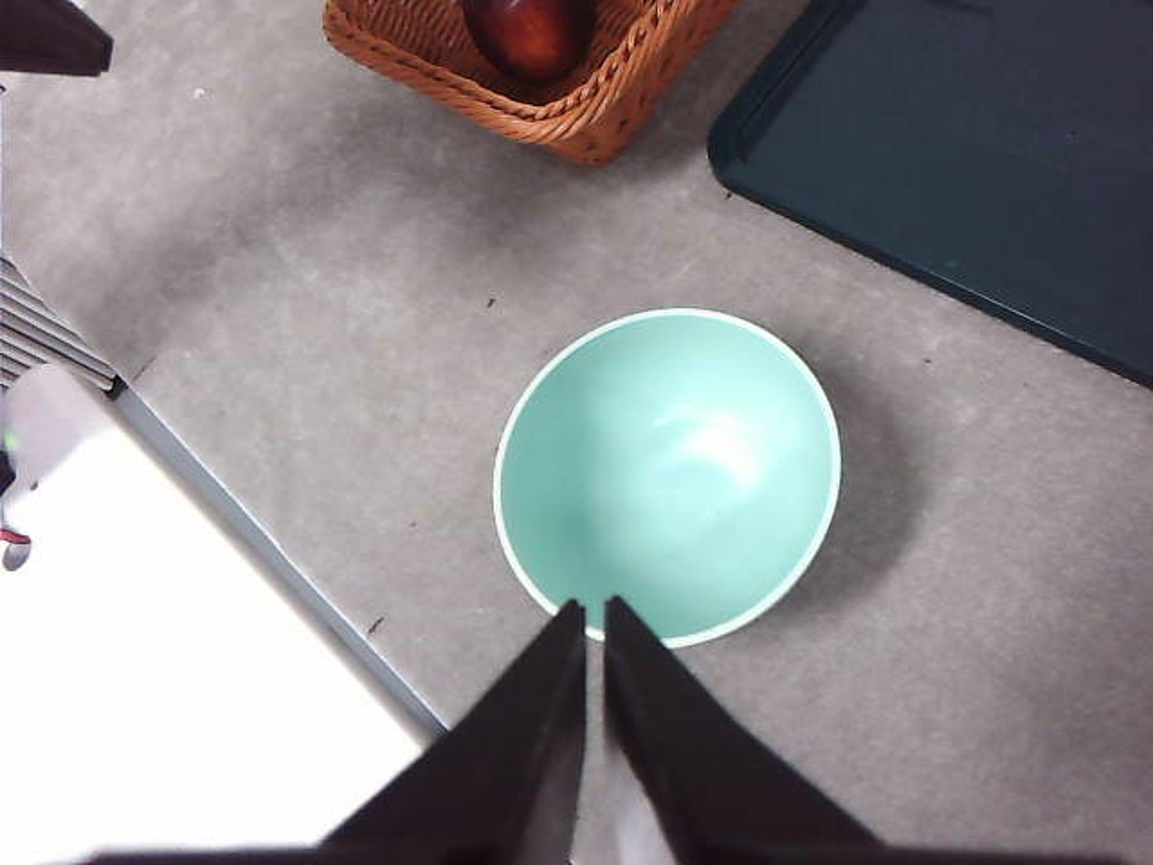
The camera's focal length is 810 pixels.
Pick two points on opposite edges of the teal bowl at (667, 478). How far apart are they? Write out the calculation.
Physical size ≈ 12.2 cm
Opposite edges: (494, 478), (838, 478)
Apparent size = 838 - 494 = 344 px
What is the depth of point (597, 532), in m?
0.321
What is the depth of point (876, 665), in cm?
28.2
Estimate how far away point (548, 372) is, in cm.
30.4
